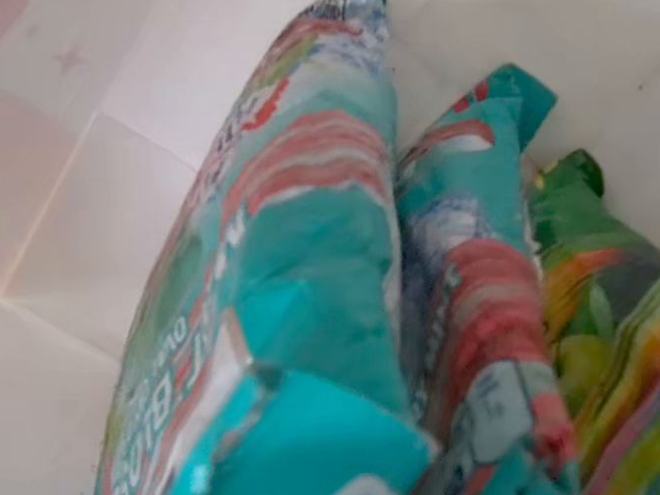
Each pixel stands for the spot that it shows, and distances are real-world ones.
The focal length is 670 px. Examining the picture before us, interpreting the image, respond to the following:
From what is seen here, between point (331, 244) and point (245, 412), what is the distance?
0.082 feet

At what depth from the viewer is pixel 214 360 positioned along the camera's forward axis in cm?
7.7

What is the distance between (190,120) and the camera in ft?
0.630

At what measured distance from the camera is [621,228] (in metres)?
0.156

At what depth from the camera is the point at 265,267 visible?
83 millimetres

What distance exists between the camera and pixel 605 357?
13.7cm

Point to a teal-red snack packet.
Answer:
(472,290)

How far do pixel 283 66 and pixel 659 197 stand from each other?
0.099 m

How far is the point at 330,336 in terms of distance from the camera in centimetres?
7.4

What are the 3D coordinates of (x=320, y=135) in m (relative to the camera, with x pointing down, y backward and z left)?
(-0.016, -0.110, 0.001)

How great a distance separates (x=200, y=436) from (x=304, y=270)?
0.022 m

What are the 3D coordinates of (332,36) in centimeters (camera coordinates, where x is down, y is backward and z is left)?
(-3.7, -13.3, -0.1)

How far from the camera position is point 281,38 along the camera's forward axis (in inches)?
5.49

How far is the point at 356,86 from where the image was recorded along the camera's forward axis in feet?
0.408
